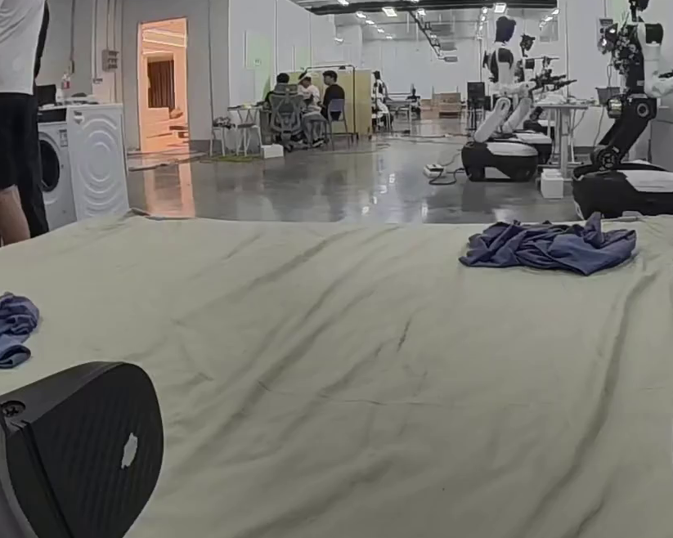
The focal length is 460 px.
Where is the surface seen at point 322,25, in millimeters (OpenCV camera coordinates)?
(-353, -4233, 7438)

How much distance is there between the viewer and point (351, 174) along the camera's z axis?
16.692 feet

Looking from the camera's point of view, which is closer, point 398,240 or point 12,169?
point 398,240

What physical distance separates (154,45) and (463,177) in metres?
5.957

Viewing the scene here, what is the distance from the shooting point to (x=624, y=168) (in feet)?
7.974

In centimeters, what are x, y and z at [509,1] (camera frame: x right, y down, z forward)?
(295.9, -458.8, 670.8)

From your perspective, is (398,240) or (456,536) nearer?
(456,536)

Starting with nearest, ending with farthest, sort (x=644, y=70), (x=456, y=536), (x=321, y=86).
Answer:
(x=456, y=536) → (x=644, y=70) → (x=321, y=86)

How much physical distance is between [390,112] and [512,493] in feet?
25.578

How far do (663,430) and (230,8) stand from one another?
7857 mm

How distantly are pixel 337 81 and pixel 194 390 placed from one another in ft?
24.434

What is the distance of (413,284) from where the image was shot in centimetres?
83.3

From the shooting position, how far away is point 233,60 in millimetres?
6931

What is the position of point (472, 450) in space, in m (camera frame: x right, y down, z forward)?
(0.122, 0.180, 0.423)

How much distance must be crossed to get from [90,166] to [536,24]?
7.494 m

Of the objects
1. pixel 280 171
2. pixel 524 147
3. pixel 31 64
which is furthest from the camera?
pixel 280 171

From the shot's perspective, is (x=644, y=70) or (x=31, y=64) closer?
(x=31, y=64)

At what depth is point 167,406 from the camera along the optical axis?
51.0cm

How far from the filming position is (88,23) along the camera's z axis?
6562 mm

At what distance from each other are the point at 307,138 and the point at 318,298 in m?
6.665

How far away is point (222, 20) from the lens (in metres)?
6.714

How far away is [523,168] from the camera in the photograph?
12.986 feet

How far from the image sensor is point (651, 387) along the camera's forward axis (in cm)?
45.1
